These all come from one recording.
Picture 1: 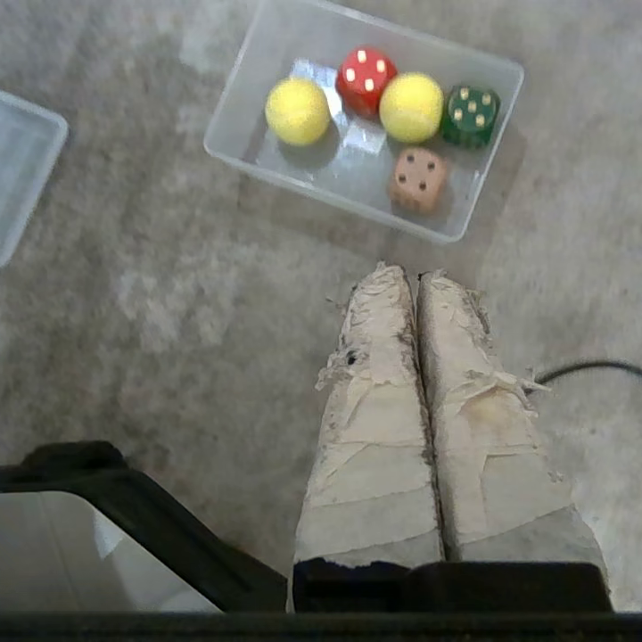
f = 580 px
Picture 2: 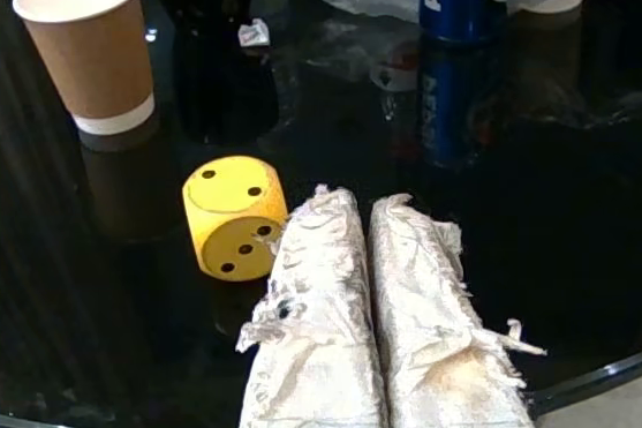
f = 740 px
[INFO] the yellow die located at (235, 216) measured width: 51 millimetres
